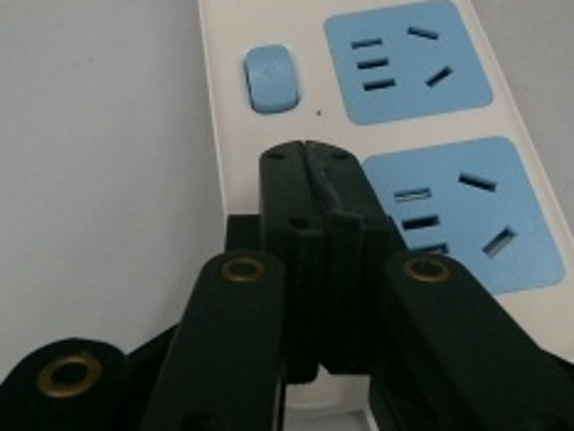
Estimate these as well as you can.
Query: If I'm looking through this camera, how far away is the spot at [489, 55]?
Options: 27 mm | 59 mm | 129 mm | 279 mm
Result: 129 mm
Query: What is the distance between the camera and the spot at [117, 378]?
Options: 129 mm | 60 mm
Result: 60 mm
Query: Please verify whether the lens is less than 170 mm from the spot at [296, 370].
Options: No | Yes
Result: Yes
